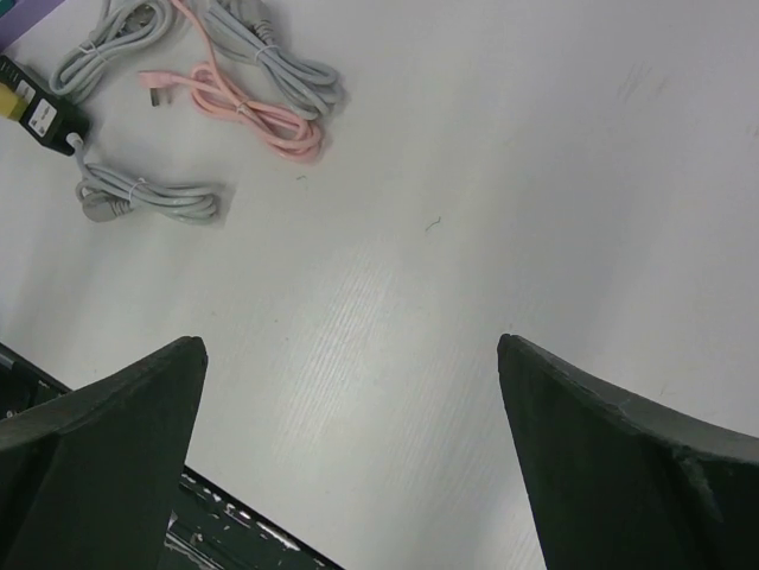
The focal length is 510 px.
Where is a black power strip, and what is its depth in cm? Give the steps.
Location: (53, 118)
Edges: (22, 125), (47, 90)
Size in pixels = sqrt((47 - 22)**2 + (125 - 90)**2) = 43 px
Actual size ~ 4.9 cm
Distance from the camera = focal length * actual size / size in pixels = 510 * 4.9 / 43 = 58.1 cm
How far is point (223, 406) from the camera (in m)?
0.499
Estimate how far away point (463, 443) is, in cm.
41.7
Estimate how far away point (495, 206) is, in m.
0.420
